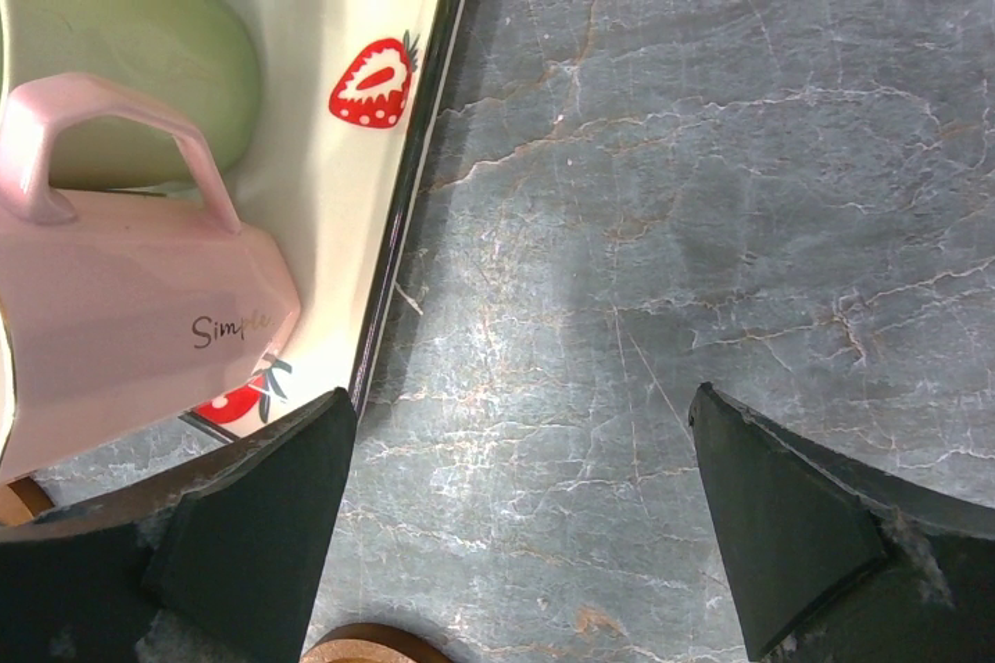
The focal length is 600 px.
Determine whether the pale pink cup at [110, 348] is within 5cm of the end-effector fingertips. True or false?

false

